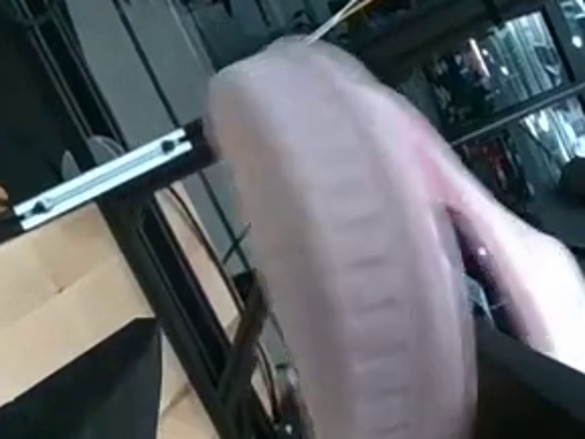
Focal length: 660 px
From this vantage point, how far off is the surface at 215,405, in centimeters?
Approximately 62.0 centimeters
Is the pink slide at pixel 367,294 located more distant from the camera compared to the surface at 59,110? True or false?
False
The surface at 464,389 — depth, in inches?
Approximately 3.7 inches
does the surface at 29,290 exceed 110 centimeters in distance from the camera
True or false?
False
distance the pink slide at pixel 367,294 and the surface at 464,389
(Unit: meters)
Approximately 0.019 meters
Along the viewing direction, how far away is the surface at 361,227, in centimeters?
Approximately 9.4 centimeters
